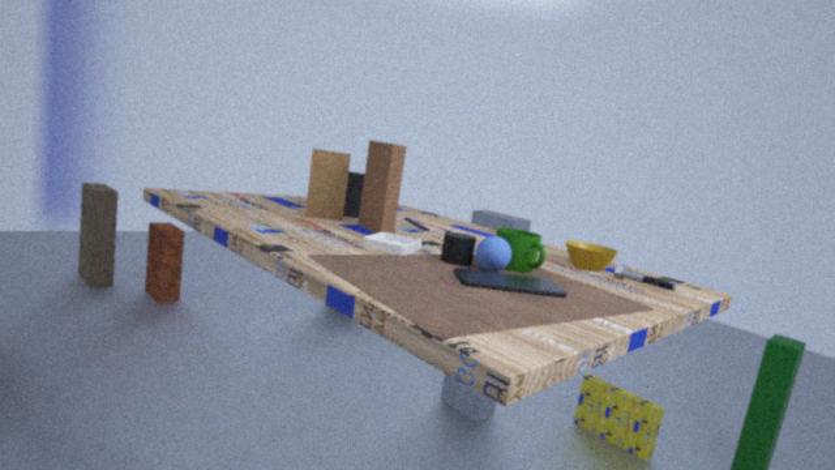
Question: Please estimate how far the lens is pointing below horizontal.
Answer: About 9°

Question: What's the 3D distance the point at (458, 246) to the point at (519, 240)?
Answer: About 10.2 centimetres

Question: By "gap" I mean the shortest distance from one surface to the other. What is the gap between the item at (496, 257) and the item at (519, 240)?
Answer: About 0.8 centimetres

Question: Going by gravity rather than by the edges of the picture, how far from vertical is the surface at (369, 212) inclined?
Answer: About 0°

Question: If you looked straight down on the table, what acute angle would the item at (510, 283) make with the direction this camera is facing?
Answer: About 83°

